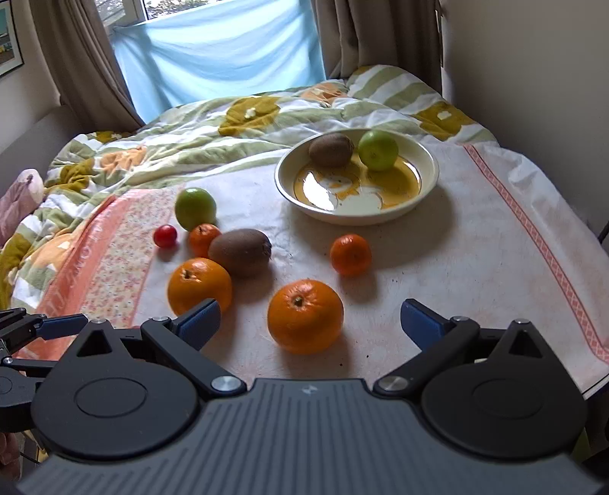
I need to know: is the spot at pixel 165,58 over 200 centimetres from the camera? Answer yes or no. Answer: No.
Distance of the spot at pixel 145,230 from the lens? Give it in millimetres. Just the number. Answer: 361
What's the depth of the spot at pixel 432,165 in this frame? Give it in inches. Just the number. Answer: 12.2
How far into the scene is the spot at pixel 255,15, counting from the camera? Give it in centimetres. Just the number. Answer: 114.4
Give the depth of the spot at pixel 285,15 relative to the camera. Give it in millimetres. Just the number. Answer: 1158
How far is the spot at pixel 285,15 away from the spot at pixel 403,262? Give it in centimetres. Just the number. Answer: 149.3
